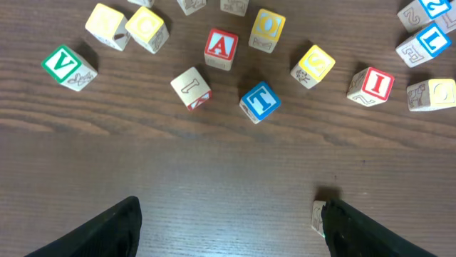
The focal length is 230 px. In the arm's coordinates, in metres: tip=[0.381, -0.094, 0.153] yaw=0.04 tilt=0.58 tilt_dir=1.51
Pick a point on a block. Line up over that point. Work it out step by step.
Block: at (67, 67)
Where the gripper would land: (218, 177)
Error right in the picture ≈ -0.153 m
Error up in the picture ≈ 0.107 m
Picture right, in the arm's axes = (cos(yaw), sin(yaw)) = (cos(0.04), sin(0.04)) = (0.999, 0.040)
Picture up, in the arm's axes = (-sin(yaw), cos(yaw)) = (-0.040, 0.999)
Move = error right · picture right + error up · picture up = -0.153 · (0.999, 0.040) + 0.107 · (-0.040, 0.999) = (-0.157, 0.101) m
Goal = tip + move = (0.381, -0.094) + (-0.157, 0.101) = (0.224, 0.007) m
Length of the move = √((-0.157)² + 0.101²) = 0.187 m
Lined up already (within 0.02 m)? 0.187 ≥ 0.02, so no
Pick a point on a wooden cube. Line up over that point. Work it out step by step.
Wooden cube: at (107, 21)
Where the gripper would land: (218, 177)
Error right in the picture ≈ -0.118 m
Error up in the picture ≈ 0.156 m
Picture right, in the arm's axes = (cos(yaw), sin(yaw)) = (cos(0.04), sin(0.04)) = (0.999, 0.040)
Picture up, in the arm's axes = (-sin(yaw), cos(yaw)) = (-0.040, 0.999)
Move = error right · picture right + error up · picture up = -0.118 · (0.999, 0.040) + 0.156 · (-0.040, 0.999) = (-0.124, 0.151) m
Goal = tip + move = (0.381, -0.094) + (-0.124, 0.151) = (0.257, 0.057) m
Length of the move = √((-0.124)² + 0.151²) = 0.195 m
Lined up already (within 0.02 m)? 0.195 ≥ 0.02, so no
